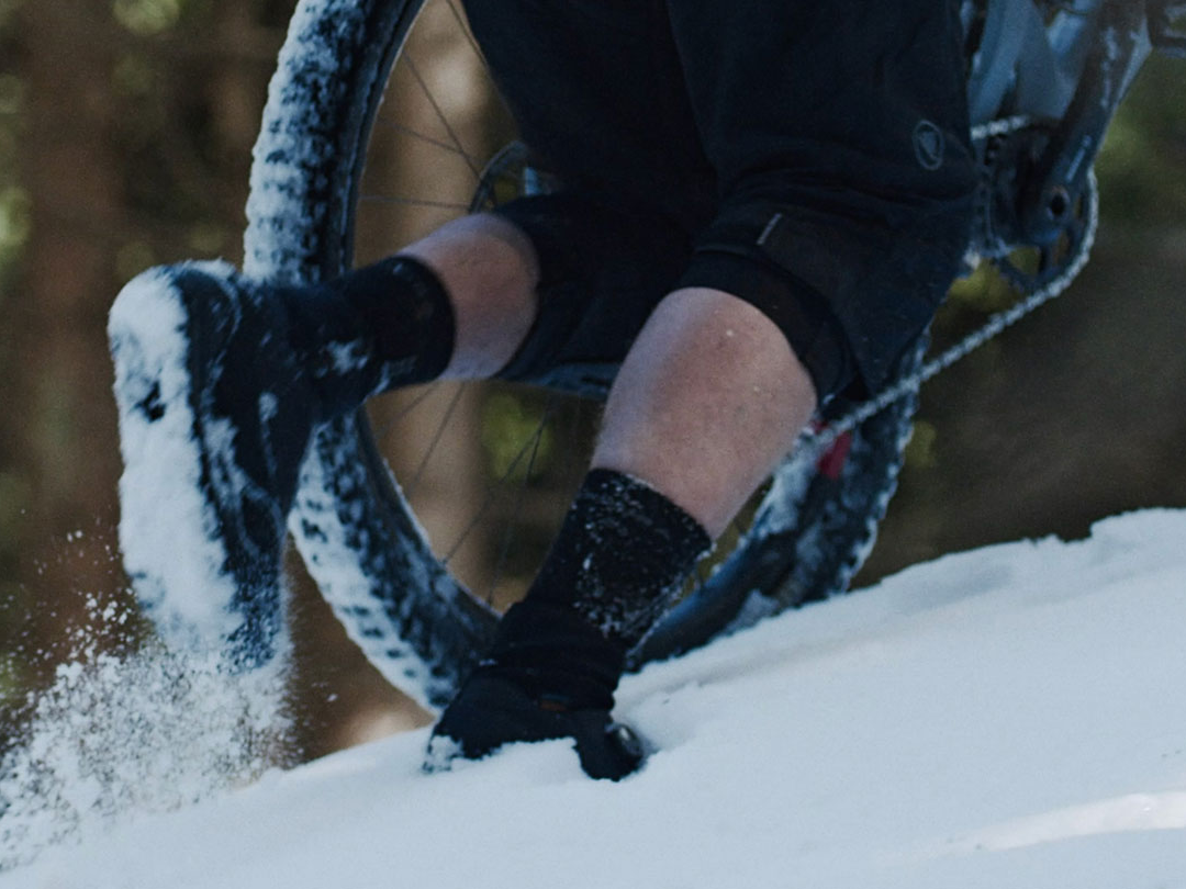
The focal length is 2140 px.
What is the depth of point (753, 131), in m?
1.707
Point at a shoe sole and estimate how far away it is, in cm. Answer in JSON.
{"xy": [172, 469], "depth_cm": 151.1}
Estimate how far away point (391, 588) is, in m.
1.917
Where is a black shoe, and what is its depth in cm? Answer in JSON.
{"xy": [224, 418], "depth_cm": 153.1}
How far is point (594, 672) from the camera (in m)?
1.576
